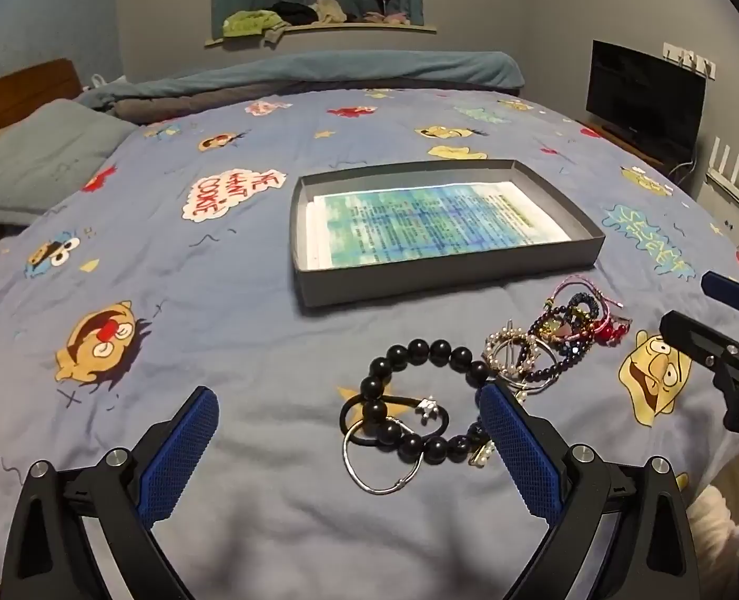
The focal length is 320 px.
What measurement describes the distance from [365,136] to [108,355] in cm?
55.0

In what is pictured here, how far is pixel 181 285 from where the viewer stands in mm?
275

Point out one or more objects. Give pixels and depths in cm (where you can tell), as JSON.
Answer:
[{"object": "shallow grey box", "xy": [455, 286], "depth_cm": 26.1}, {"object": "silver ring", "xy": [381, 484]}, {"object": "pearl clip", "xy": [507, 349], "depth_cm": 21.4}, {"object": "dark monitor", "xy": [644, 92]}, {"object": "black hair tie", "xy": [402, 405]}, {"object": "folded blanket", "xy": [323, 76], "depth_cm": 97.3}]

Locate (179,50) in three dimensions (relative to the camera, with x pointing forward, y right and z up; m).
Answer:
(1.432, -1.269, 1.723)

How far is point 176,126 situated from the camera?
2.405 ft

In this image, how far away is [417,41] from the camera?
70.29 inches

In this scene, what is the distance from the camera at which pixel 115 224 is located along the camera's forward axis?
1.184 feet

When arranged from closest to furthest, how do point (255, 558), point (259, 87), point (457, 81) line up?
point (255, 558) < point (259, 87) < point (457, 81)

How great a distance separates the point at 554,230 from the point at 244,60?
90.70 inches

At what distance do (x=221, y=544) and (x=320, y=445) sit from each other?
0.285ft

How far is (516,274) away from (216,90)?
3.844 feet

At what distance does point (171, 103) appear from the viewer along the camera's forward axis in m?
0.854

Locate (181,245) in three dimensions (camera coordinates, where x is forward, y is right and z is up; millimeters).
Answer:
(323, -215, 62)

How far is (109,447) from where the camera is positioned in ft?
0.496

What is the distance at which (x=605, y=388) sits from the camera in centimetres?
18.2

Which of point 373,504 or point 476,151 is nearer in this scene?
point 373,504

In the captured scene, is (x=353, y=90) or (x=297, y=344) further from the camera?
(x=353, y=90)

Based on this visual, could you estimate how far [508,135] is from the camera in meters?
0.592
